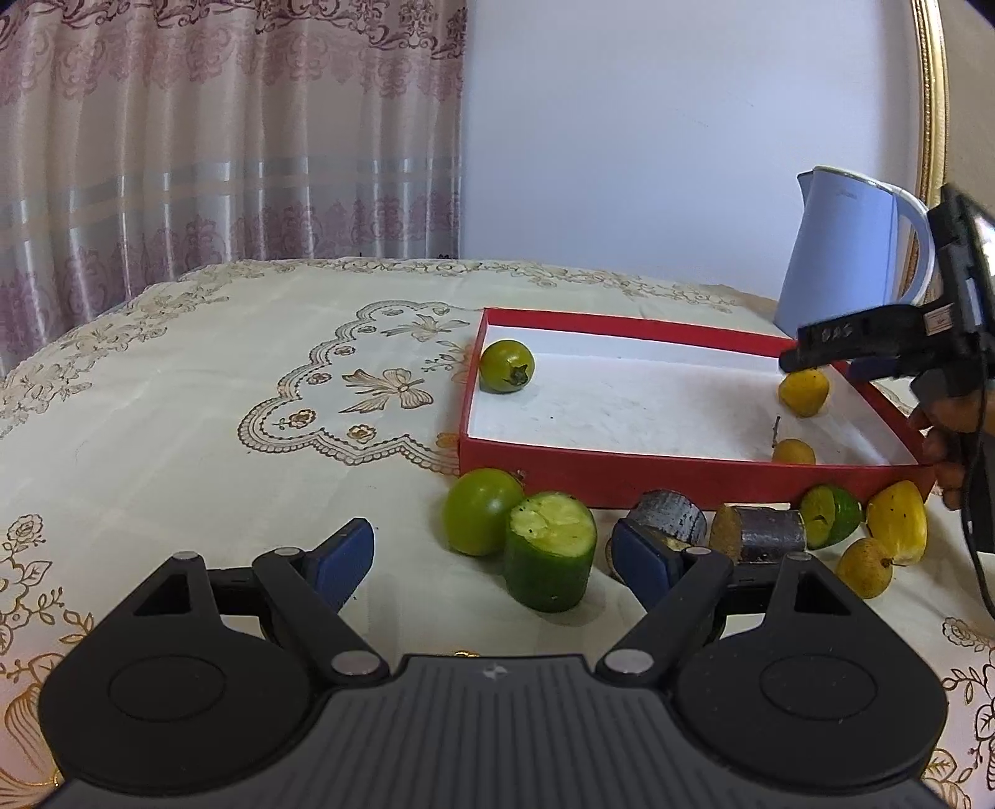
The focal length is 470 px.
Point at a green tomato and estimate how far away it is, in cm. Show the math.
Location: (482, 498)
Edge pixels: (461, 552), (497, 469)
Size in pixels = sqrt((497 - 461)^2 + (552 - 469)^2) = 90 px
Physical size: about 3.6 cm
Distance = focal length * physical size / size in pixels = 470 * 3.6 / 90 = 18.8 cm
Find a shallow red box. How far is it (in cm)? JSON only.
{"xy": [627, 408], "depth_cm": 29.4}
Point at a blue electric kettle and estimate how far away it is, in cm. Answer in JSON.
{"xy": [844, 257], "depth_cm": 40.7}
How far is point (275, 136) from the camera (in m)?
0.79
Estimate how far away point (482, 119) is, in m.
1.15
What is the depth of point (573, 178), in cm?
114.5
